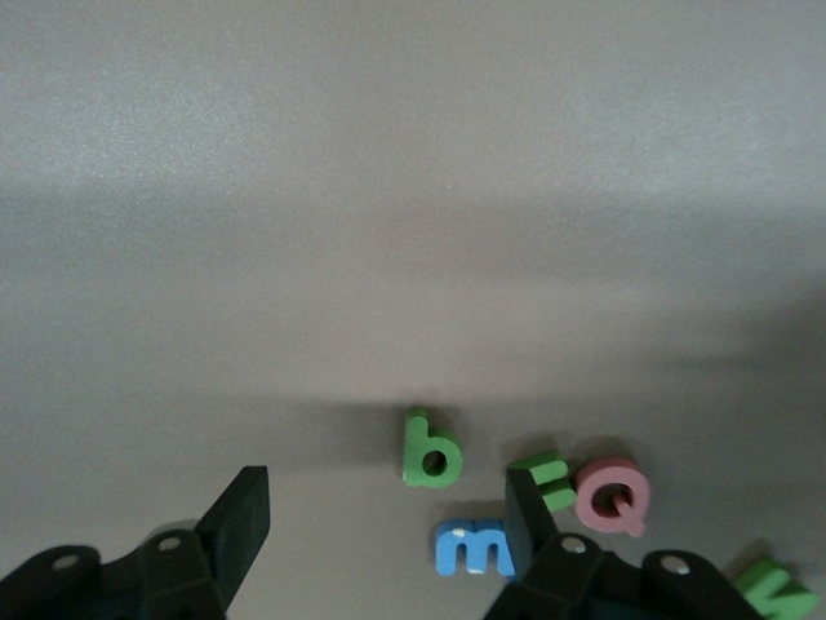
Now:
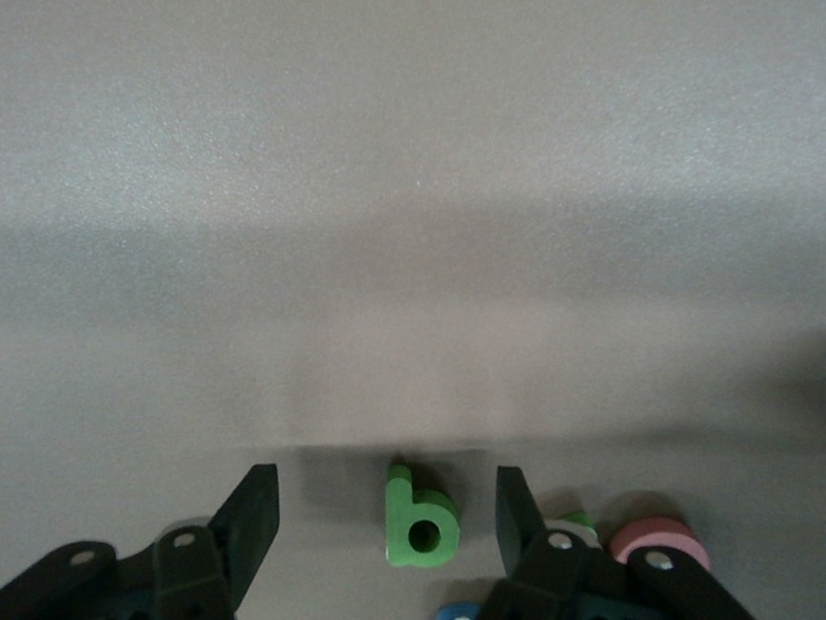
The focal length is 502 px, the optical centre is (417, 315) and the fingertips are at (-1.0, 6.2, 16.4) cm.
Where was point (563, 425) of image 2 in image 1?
[547, 382]
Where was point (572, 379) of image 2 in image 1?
[556, 346]
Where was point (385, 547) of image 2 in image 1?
[402, 470]
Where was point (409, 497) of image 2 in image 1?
[425, 432]
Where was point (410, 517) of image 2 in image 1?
[424, 448]
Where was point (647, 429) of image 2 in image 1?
[611, 388]
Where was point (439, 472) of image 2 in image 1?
[448, 414]
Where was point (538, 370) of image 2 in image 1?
[531, 338]
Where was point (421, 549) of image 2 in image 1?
[431, 473]
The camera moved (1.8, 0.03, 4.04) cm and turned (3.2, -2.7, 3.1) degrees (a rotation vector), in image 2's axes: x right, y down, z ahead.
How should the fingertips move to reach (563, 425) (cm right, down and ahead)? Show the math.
Same point in image 1: (547, 382)
Lens distortion: small
With the camera's turn undone = (547, 382) rotated by (-3.2, 2.7, -3.1) degrees = (578, 404)
Parallax in y = 404 − 425 = -21 px
Pixels from centre = 404 − 315 = 89 px
Depth = (focal length × move down − pixels from centre × move ahead) / parallax = (502 × 0.03 − 89 × 4.04) / (-21) = (15.06 − 359.56) / (-21) = -344.5 / (-21) = 16.4 cm
Right of the camera = (x − centre x) × depth / focal length = (563 − 417) × 16.4 / 502 = 4.8 cm
Down from the camera = (y − centre y) × depth / focal length = (425 − 315) × 16.4 / 502 = 3.6 cm
Offset = (right, down, depth) − fingertips = (4.8, 3.6, 16.4) − (-1.0, 6.2, 16.4) = (5.8, -2.6, 0.0) cm
Between the fingers? no
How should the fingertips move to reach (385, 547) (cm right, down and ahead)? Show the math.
Same point in image 1: (402, 470)
Lens distortion: small
With the camera's turn undone = (402, 470) rotated by (-3.2, 2.7, -3.1) degrees = (435, 501)
Parallax in x = 435 − 385 = 50 px
Pixels from centre = 435 − 417 = 18 px
Depth = (focal length × move right − pixels from centre × move ahead) / parallax = (502 × 1.8 − 18 × 4.04) / 50 = (903.6 − 72.72) / 50 = 830.88 / 50 = 16.6 cm
Right of the camera = (x − centre x) × depth / focal length = (385 − 417) × 16.6 / 502 = -1.1 cm
Down from the camera = (y − centre y) × depth / focal length = (547 − 315) × 16.6 / 502 = 7.7 cm
Offset = (right, down, depth) − fingertips = (-1.1, 7.7, 16.6) − (-1.0, 6.2, 16.4) = (-0.1, 1.5, 0.2) cm
Between the fingers? maybe
